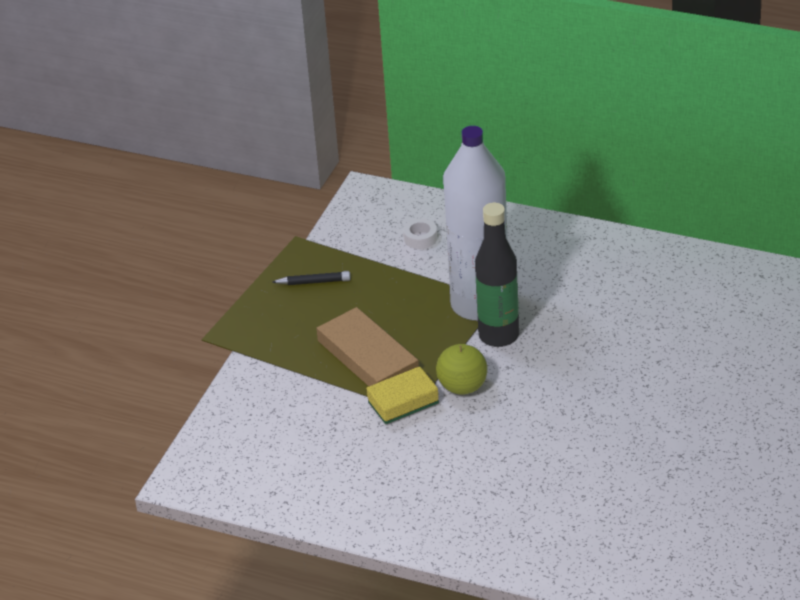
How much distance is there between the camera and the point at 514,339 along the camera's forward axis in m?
3.42

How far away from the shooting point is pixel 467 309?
3.45 m

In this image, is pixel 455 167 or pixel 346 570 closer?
pixel 455 167

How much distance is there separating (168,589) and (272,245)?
0.91 meters

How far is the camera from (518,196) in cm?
390.0

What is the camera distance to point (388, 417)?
3.29 metres

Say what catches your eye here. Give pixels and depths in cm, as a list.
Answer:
- sponge (402, 395): 329.7 cm
- marker (314, 278): 353.3 cm

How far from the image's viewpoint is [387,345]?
338.4 cm

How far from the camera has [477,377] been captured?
10.836ft

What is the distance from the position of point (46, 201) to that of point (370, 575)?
1.26 meters

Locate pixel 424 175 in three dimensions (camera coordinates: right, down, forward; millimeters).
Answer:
(41, -209, 3949)

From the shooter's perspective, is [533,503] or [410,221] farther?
[410,221]

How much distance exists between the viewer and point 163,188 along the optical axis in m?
4.77

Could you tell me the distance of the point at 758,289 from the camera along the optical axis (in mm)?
3475

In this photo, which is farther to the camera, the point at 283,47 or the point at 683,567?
the point at 283,47

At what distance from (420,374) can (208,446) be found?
316mm

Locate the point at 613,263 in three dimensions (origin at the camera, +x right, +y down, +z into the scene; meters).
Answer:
(0.322, -0.055, 3.541)

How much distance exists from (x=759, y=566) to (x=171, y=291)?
1.76 metres
